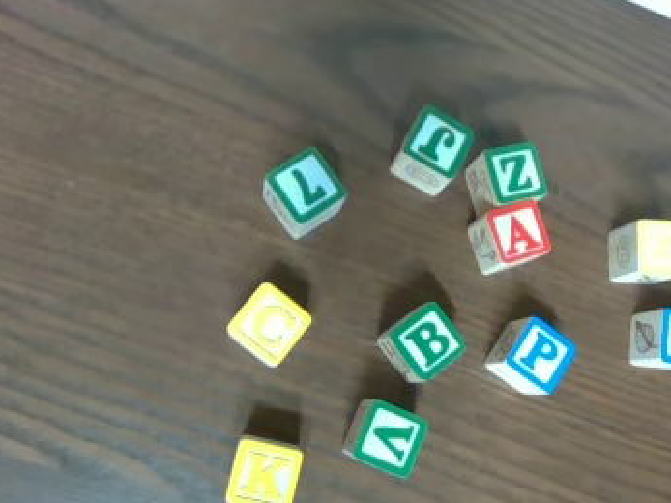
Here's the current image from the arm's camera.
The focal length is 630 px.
[request] Planning a pinch grasp on the green-faced cube at [302, 188]: how wide is it? Roughly is fine. Tell me briefly.
[reply] A gripper closing on the green-faced cube at [302, 188] needs an opening of about 4cm.
[request] What's the camera's distance to the yellow cube at [267, 327]? Roughly is fine. Tell me briefly.
[reply] The yellow cube at [267, 327] appears at a camera distance of 30cm.
[request] Jaw opening for the yellow cube at [267, 327]? Roughly is fine. Tell me briefly.
[reply] To fit around the yellow cube at [267, 327], the fingers should spread 3cm.
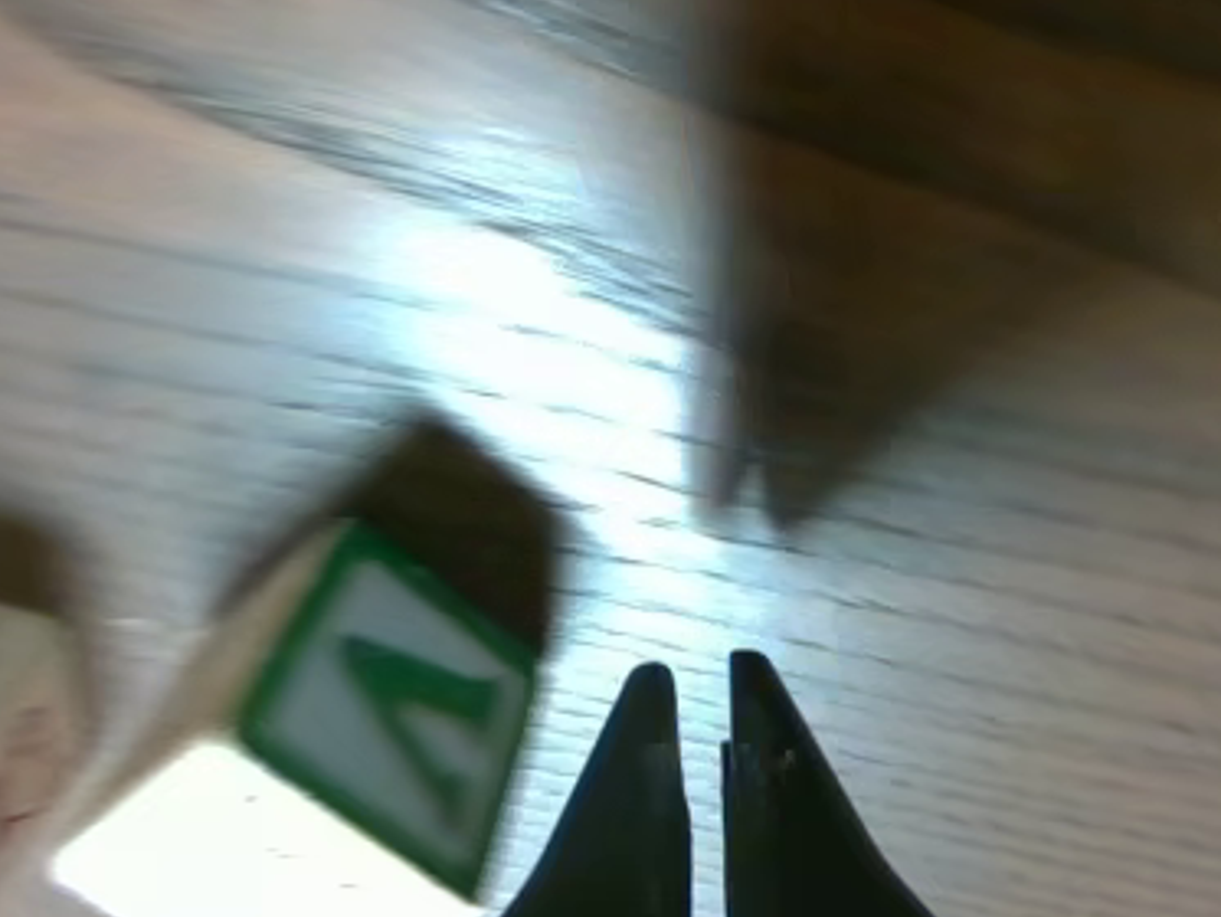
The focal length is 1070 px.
[request] Planning a pinch grasp on the green block at [387, 705]: how wide is it? Roughly is fine. Tell me briefly.
[reply] A gripper closing on the green block at [387, 705] needs an opening of about 3cm.
[request] What's the camera's distance to the green block at [387, 705]? Roughly is fine. Tell me briefly.
[reply] The green block at [387, 705] appears at a camera distance of 10cm.
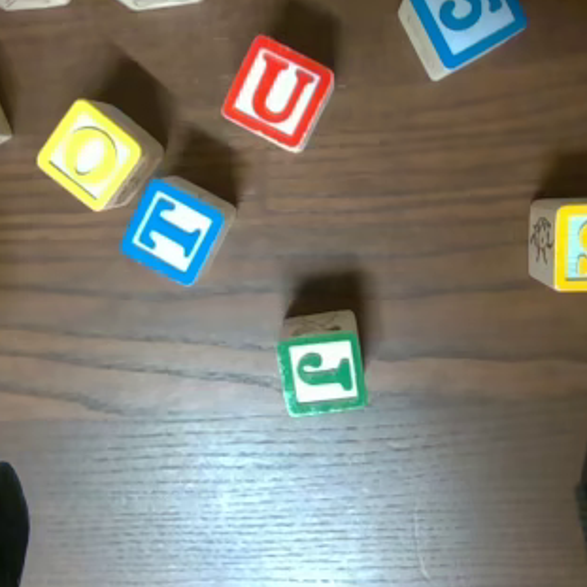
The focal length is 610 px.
[request] What's the camera's distance to the red-faced cube at [282, 87]? Roughly is fine. Tell me briefly.
[reply] The red-faced cube at [282, 87] appears at a camera distance of 21cm.
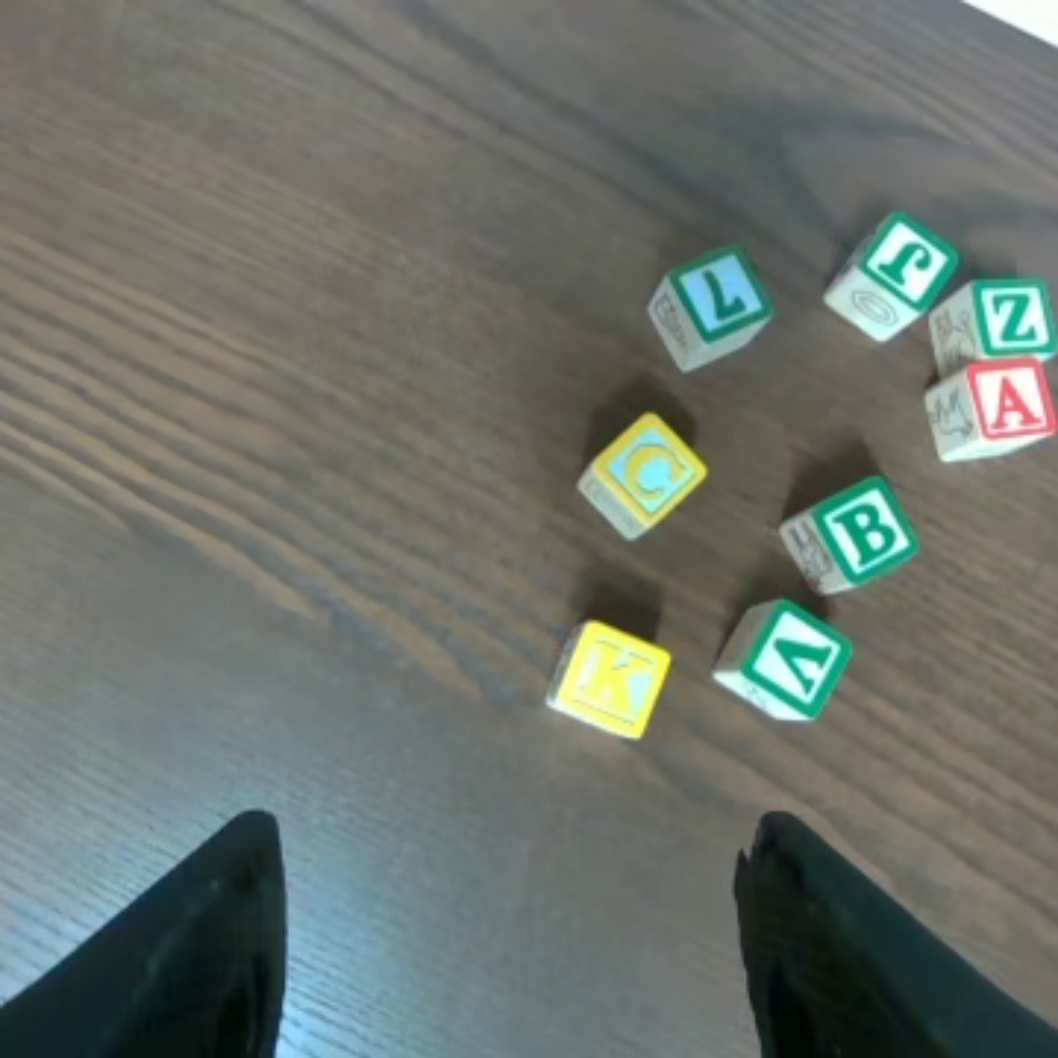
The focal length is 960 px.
[request] What's the camera's distance to the yellow cube at [612, 665]? Roughly is fine. Tell me briefly.
[reply] The yellow cube at [612, 665] appears at a camera distance of 31cm.
